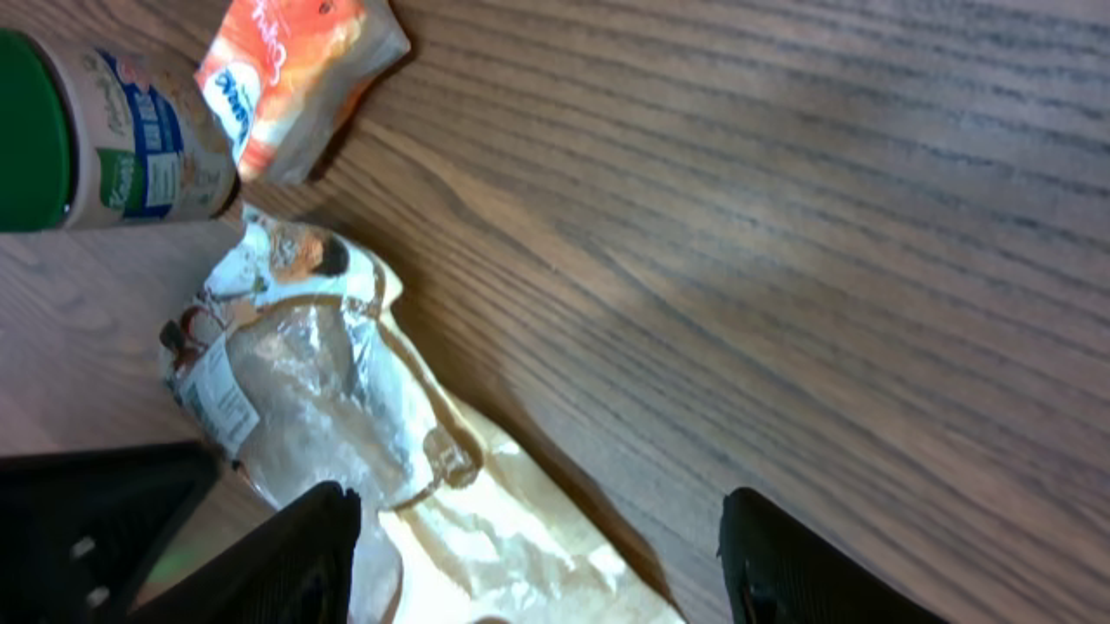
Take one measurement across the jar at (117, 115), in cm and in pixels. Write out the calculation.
Physical size ≈ 5.9 cm
Opposite edges: (117, 52), (117, 222)
Size in the image = 222 - 52 = 170 px
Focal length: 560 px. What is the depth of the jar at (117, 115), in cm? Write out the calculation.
Distance = focal length × physical size / size in the image = 560 × 5.9 / 170 = 19.4 cm
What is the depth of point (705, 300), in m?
0.17
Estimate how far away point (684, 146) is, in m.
0.16
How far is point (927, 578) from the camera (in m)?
0.15
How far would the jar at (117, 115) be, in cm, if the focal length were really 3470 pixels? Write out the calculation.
Distance = focal length × physical size / size in the image = 3470 × 5.9 / 170 = 120.4 cm
